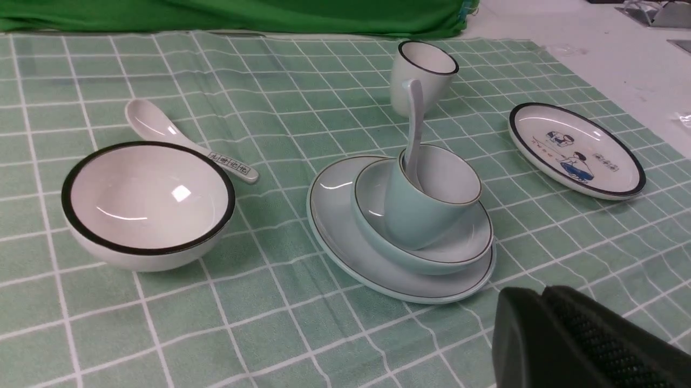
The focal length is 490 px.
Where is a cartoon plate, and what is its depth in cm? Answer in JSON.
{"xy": [572, 149], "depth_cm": 67.8}
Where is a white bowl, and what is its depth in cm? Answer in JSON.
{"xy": [149, 194], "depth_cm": 37.4}
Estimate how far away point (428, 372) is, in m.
0.365
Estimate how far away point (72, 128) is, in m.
0.443
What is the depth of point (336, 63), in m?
0.673
